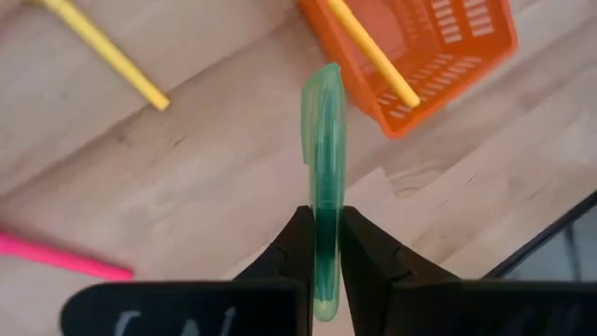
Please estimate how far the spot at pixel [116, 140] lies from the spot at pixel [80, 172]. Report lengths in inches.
Roughly 1.3 in.
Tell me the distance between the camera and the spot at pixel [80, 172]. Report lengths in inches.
Roughly 8.3 in.
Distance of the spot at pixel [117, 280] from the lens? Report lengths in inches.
Roughly 9.1 in.
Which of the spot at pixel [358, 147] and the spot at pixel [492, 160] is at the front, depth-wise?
The spot at pixel [358, 147].
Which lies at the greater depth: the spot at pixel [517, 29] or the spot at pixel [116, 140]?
The spot at pixel [517, 29].
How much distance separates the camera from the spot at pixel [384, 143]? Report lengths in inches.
Roughly 10.3 in.
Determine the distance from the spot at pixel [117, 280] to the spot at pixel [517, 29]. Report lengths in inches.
Roughly 15.8 in.
